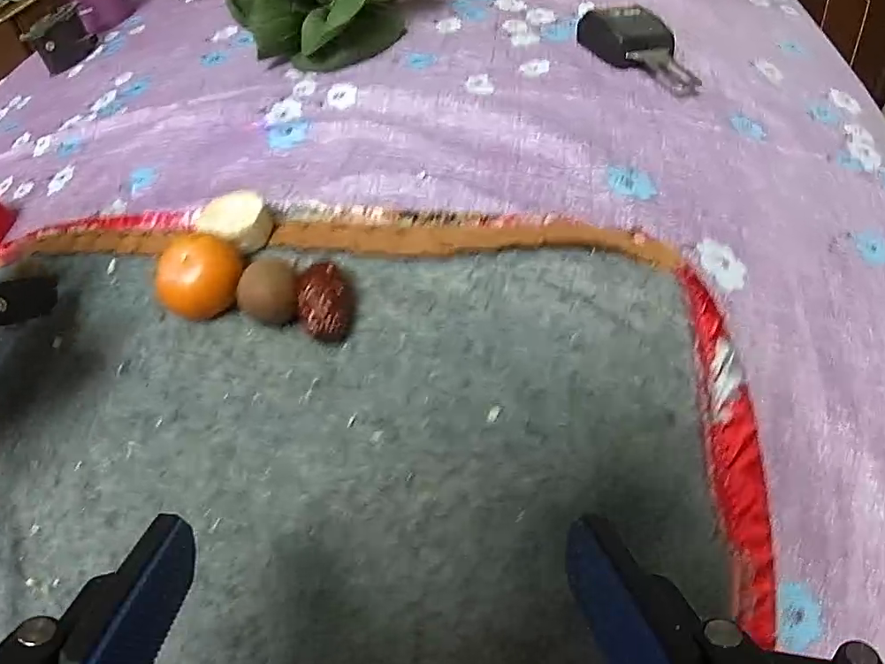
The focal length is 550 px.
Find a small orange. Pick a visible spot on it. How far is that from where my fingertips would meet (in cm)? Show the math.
Where the fingertips would meet: pixel (382, 528), depth ≈ 12.9 cm
Small orange: pixel (199, 268), depth ≈ 18.8 cm
Ahead = object depth − fingertip depth = 18.8 − 12.9 = 5.9 cm
Right of the fingertips ≈ -6.6 cm
Down from the fingertips ≈ -7.7 cm
Total distance = √(ahead² + right² + down²) = √(5.9² + (-6.6)² + (-7.7)²) = 11.7 cm
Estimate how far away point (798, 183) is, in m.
0.196
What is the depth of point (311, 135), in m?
0.260
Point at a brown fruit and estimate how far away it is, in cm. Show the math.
Position in the image: (322, 288)
Opposite edges: (326, 261), (326, 341)
Span in pixels = 341 − 261 = 80 px
Real span ≈ 2.8 cm
Distance = focal length × real span / span in pixels = 550 × 2.8 / 80 = 19.2 cm
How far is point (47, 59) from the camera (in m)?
0.416
